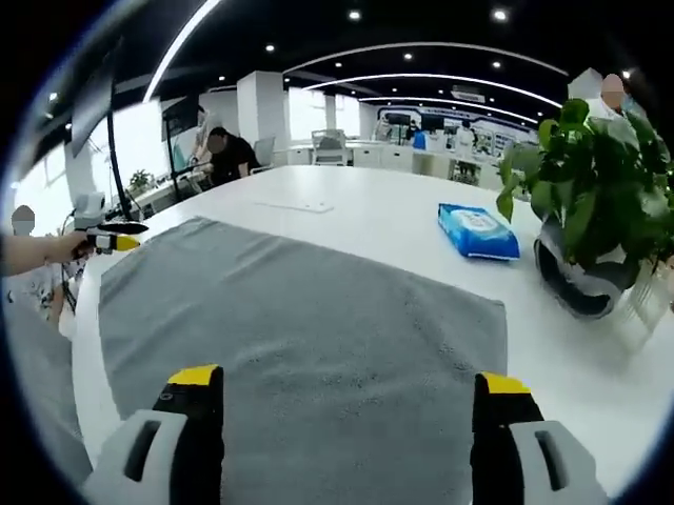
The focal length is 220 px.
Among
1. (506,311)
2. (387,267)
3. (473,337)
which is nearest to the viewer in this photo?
(473,337)

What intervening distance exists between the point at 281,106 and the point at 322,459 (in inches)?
200.37

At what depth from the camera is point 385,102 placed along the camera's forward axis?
5483mm

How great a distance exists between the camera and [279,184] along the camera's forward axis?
2.450 ft

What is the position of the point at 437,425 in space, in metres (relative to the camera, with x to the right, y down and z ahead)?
(0.066, 0.112, 0.119)

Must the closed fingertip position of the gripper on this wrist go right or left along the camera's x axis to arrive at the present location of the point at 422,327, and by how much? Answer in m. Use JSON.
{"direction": "right", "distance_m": 0.063}

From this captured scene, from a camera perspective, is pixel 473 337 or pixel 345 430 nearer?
pixel 345 430

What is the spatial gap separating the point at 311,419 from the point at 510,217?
1.370ft

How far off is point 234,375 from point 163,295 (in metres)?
0.194

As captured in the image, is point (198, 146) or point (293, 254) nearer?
point (293, 254)

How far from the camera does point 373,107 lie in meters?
5.574

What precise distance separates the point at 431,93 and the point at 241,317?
24.086 feet

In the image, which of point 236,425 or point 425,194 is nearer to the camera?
point 236,425

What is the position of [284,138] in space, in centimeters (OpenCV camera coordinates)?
(-126.4, -274.1, 397.2)

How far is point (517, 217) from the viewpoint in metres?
0.475

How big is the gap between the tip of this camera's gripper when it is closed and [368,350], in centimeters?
5.6

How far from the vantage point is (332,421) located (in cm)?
12.9

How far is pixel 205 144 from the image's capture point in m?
1.779

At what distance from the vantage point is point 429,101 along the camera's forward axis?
494.1 centimetres

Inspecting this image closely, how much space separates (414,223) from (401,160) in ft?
7.720

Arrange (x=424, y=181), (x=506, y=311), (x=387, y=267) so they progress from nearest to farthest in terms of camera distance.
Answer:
1. (x=506, y=311)
2. (x=387, y=267)
3. (x=424, y=181)

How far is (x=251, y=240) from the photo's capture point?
1.197 ft

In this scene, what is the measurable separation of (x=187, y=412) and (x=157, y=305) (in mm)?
259

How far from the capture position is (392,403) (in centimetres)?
13.9

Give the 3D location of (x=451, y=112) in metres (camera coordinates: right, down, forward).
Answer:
(3.126, -4.622, 4.794)

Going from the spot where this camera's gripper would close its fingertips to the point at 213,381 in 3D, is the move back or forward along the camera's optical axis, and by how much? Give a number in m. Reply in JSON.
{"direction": "back", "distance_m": 0.047}

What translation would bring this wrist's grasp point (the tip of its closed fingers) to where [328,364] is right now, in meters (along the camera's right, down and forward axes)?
(-0.025, 0.024, 0.043)
